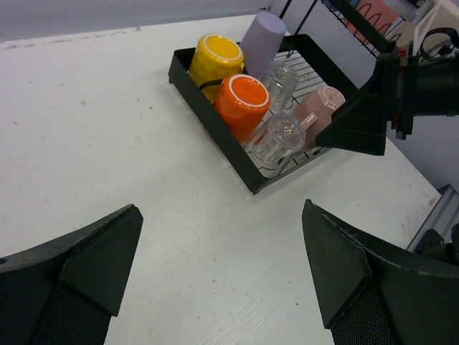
- In terms of the image's left and right, which way does the pink mug at 314,111 go to reach the orange mug at 242,100?
= left
- Which vertical direction in the image is the dish rack at 298,52 from the pink mug at 314,111? Answer up or down.
= up
- would the dish rack at 298,52 travel farther from the camera or closer to it on its way to the pink mug at 314,111?
= closer
